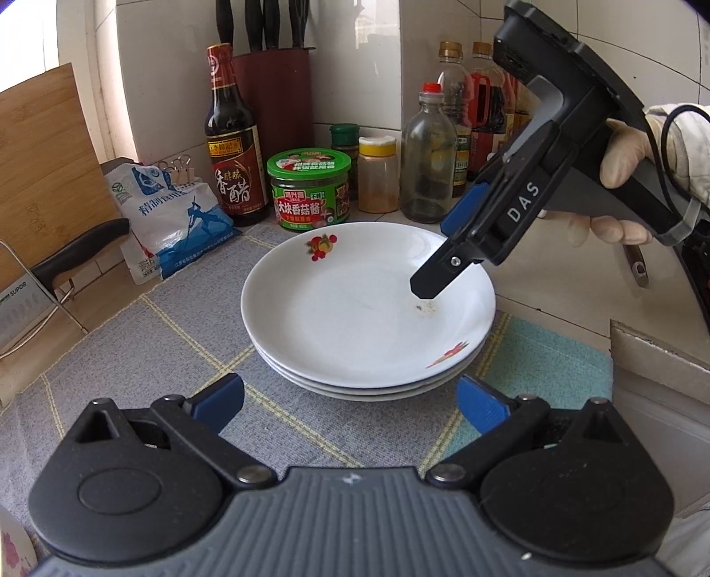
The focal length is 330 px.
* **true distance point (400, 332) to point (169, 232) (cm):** 27.0
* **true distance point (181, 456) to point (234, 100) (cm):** 39.3
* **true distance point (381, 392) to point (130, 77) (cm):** 45.5
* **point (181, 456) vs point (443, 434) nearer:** point (181, 456)
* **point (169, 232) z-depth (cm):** 32.3
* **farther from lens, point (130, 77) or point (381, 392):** point (130, 77)
